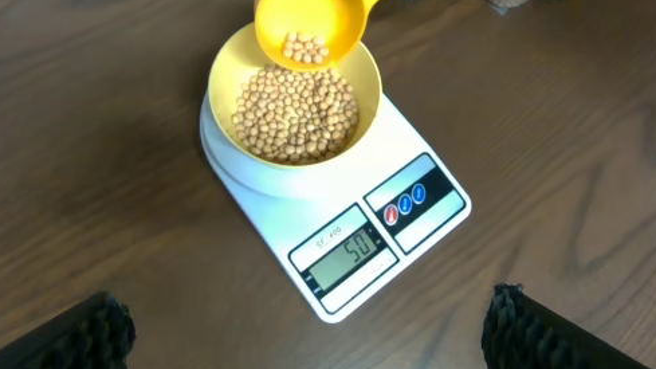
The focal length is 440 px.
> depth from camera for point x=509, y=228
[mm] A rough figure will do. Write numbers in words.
three hundred seventy millimetres
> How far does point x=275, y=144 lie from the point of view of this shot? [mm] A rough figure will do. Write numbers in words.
three hundred eighteen millimetres
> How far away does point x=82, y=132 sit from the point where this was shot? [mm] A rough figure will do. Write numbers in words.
three hundred sixty millimetres
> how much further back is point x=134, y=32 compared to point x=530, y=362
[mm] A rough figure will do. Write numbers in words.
three hundred seven millimetres
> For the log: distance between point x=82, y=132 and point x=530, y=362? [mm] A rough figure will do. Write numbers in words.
three hundred seventy-eight millimetres
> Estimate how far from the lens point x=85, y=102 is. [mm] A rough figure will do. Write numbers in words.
three hundred sixty-eight millimetres
